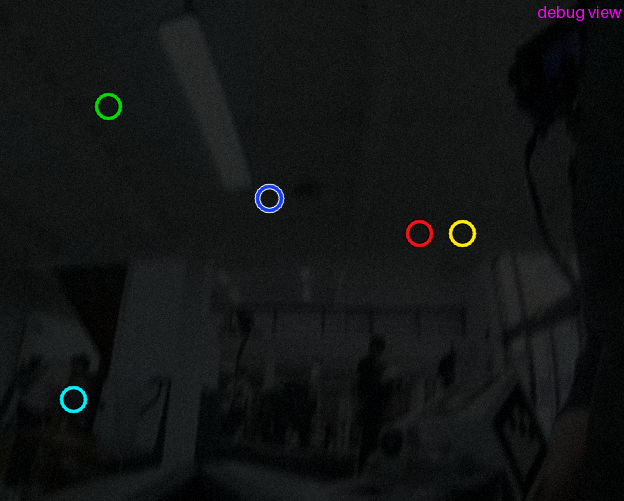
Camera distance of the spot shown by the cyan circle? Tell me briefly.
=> Its depth is about 3.29 m.
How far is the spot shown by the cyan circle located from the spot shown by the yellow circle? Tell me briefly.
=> Around 5.15 m, point to point.
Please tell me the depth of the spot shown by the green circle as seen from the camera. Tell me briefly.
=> I'd estimate 1.87 m.
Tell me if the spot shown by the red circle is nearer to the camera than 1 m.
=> Nope
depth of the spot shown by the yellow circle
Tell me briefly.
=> It's roughly 3.36 m from the lens.
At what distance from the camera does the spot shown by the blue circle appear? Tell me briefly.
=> Approximately 3.01 m.
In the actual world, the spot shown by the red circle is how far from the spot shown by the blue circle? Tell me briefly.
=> About 1.50 m.
